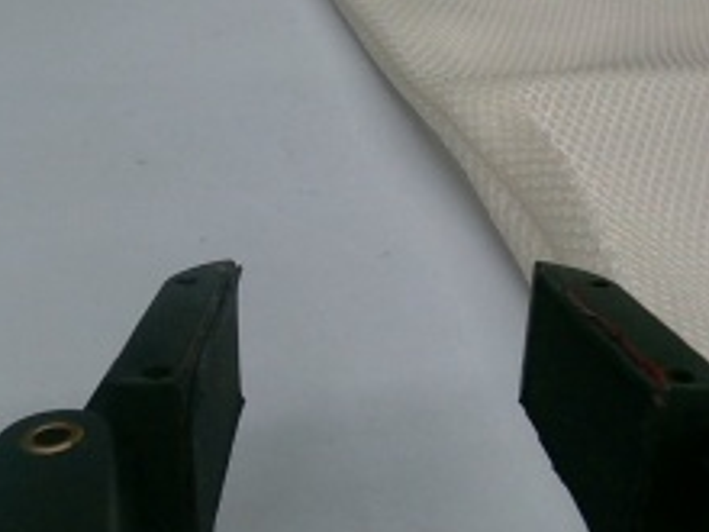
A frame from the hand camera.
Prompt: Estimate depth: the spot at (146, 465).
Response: It's roughly 0.07 meters from the lens.

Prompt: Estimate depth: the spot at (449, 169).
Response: It's roughly 0.23 meters from the lens.

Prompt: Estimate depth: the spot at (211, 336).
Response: It's roughly 0.08 meters from the lens.

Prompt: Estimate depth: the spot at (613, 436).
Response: It's roughly 0.08 meters from the lens.

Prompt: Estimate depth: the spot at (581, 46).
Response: It's roughly 0.29 meters from the lens.

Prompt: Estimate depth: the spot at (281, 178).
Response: It's roughly 0.22 meters from the lens.

